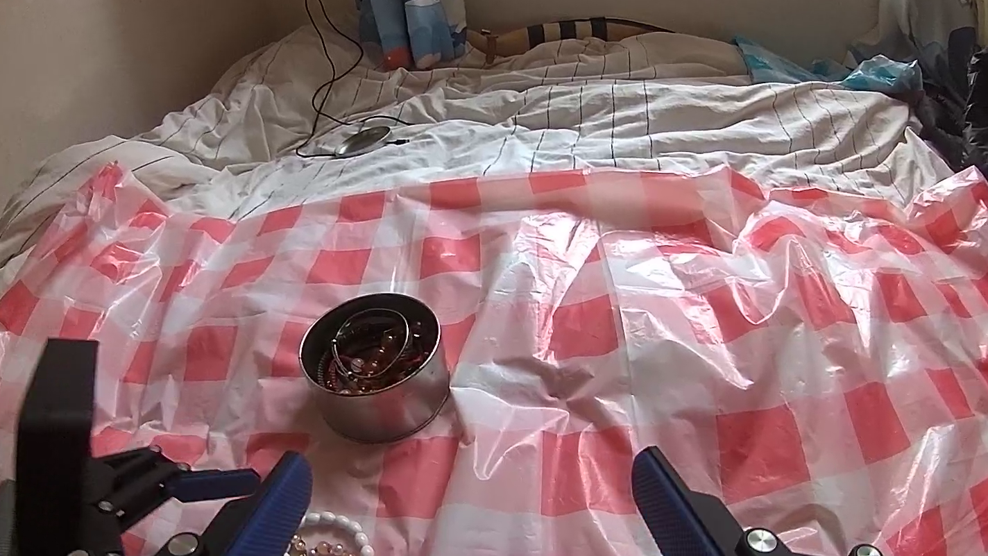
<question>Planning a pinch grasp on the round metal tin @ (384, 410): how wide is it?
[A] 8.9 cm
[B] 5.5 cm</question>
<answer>A</answer>
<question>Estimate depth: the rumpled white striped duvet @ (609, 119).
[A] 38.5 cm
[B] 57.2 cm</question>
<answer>B</answer>
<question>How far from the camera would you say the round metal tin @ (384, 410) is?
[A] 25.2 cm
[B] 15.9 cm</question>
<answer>A</answer>
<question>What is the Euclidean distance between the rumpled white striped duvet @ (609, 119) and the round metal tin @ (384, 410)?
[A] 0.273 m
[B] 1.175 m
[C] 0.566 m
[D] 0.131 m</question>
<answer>C</answer>
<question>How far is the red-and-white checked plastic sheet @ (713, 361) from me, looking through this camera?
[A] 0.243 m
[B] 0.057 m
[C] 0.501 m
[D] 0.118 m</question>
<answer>A</answer>
